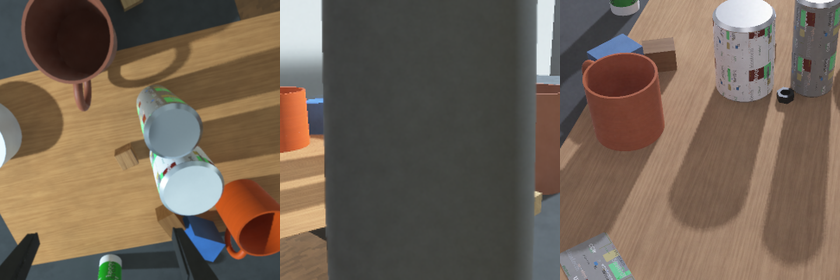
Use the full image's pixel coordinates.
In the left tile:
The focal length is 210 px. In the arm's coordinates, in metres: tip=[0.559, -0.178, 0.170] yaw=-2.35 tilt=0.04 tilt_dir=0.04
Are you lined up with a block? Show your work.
Block: pixel (126, 156)
Spot straight below the gripper: (117, 124)
Error right in the image ≈ 0.012 m
Error up in the image ≈ -0.041 m
Image right, in the arm's axes = (cos(yaw), sin(yaw)) = (cos(-2.35), sin(-2.35)) = (-0.703, -0.711)
Image up, in the arm's axes = (-sin(yaw), cos(yaw)) = (0.711, -0.703)
Move = error right · image right + error up · image up = 0.012 · (-0.703, -0.711) + (-0.041) · (0.711, -0.703) = (-0.038, 0.020) m
Goal = tip + move = (0.559, -0.178) + (-0.038, 0.020) = (0.521, -0.158) m
Distance to move = √((-0.038)² + 0.020²) = 0.043 m
Lined up (within 0.02 m)? 0.043 ≥ 0.02, so no
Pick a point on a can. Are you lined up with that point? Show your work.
Can: pixel (168, 122)
Spot straight below the gripper: (117, 124)
Error right in the image ≈ 0.048 m
Error up in the image ≈ 0.044 m
Image right, in the arm's axes = (cos(yaw), sin(yaw)) = (cos(-2.35), sin(-2.35)) = (-0.703, -0.711)
Image up, in the arm's axes = (-sin(yaw), cos(yaw)) = (0.711, -0.703)
Move = error right · image right + error up · image up = 0.048 · (-0.703, -0.711) + 0.044 · (0.711, -0.703) = (-0.002, -0.065) m
Goal = tip + move = (0.559, -0.178) + (-0.002, -0.065) = (0.557, -0.243) m
Distance to move = √((-0.002)² + (-0.065)²) = 0.065 m
Lined up (within 0.02 m)? 0.065 ≥ 0.02, so no
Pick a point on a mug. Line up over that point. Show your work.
Mug: pixel (69, 42)
Spot straight below the gripper: (117, 124)
Error right in the image ≈ -0.059 m
Error up in the image ≈ 0.114 m
Image right, in the arm's axes = (cos(yaw), sin(yaw)) = (cos(-2.35), sin(-2.35)) = (-0.703, -0.711)
Image up, in the arm's axes = (-sin(yaw), cos(yaw)) = (0.711, -0.703)
Move = error right · image right + error up · image up = -0.059 · (-0.703, -0.711) + 0.114 · (0.711, -0.703) = (0.123, -0.038) m
Goal = tip + move = (0.559, -0.178) + (0.123, -0.038) = (0.682, -0.216) m
Distance to move = √(0.123² + (-0.038)²) = 0.129 m
Lined up before the move (within 0.02 m)? 0.129 ≥ 0.02, so no
